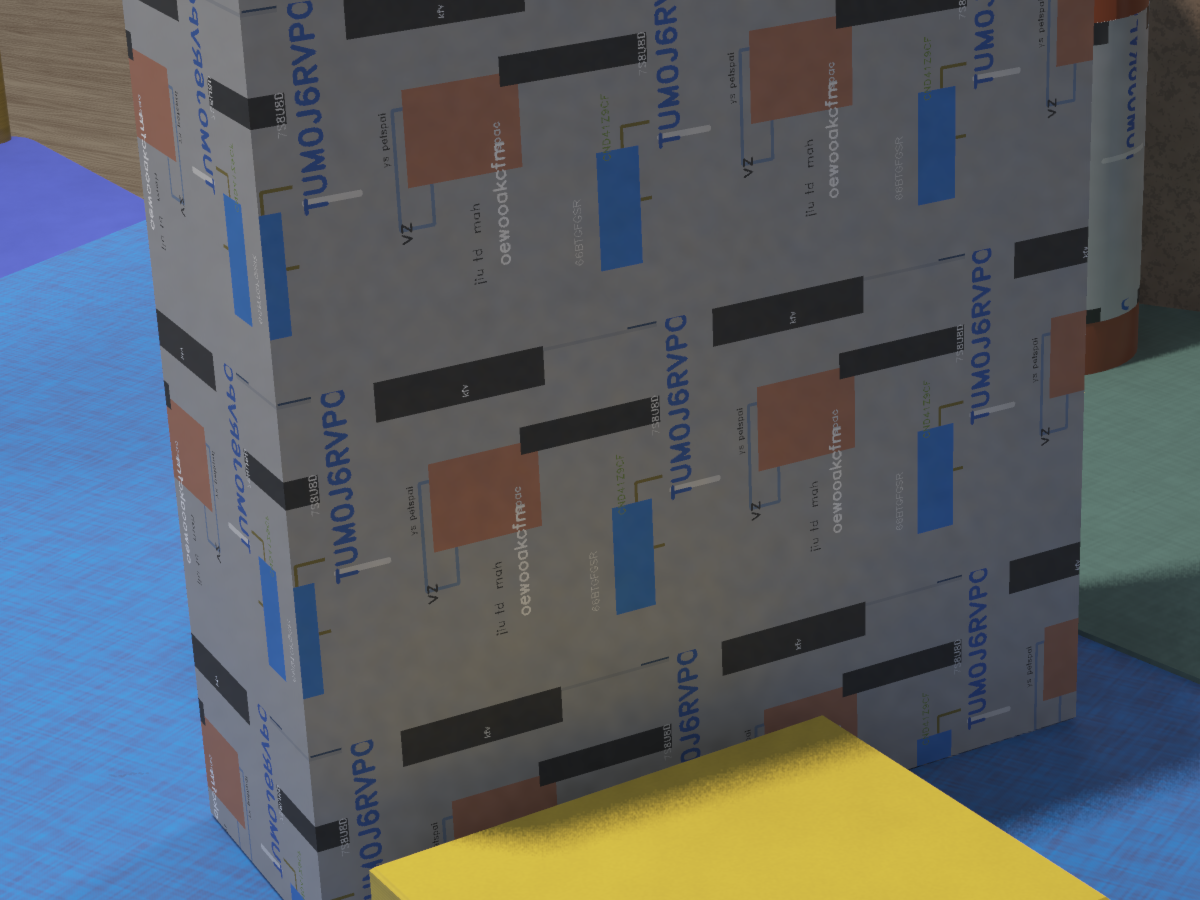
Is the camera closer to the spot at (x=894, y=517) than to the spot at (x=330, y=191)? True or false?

false

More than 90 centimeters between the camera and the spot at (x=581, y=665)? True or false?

false

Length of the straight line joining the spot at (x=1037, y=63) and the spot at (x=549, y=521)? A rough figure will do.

13 centimeters

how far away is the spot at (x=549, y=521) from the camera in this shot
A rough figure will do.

50 centimeters

